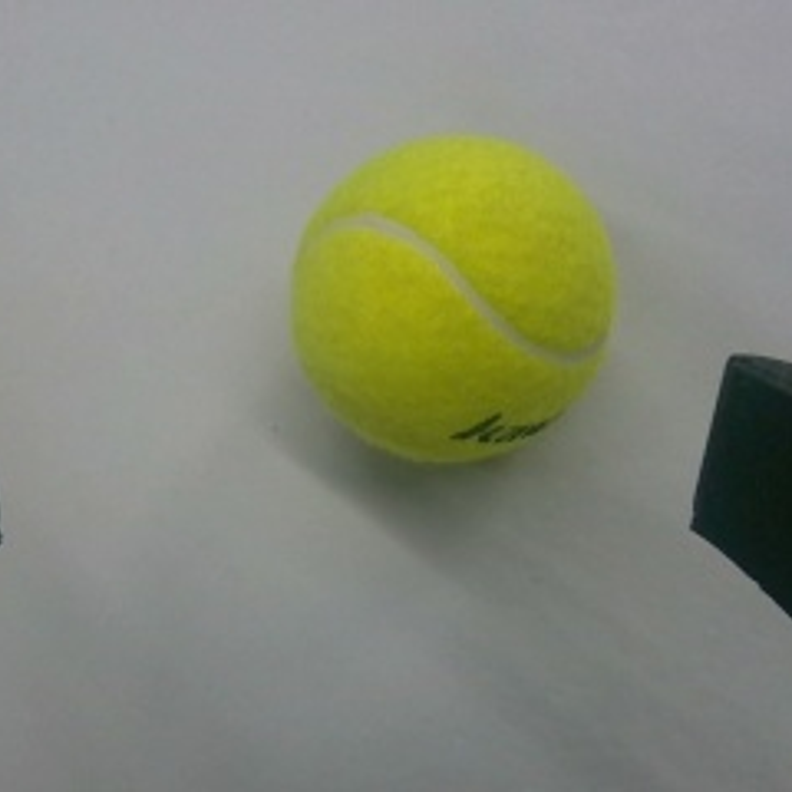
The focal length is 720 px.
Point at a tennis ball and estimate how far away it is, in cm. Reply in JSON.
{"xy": [453, 298], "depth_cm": 12.1}
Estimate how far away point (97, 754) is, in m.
0.161
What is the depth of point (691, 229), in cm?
17.8
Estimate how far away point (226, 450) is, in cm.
18.5
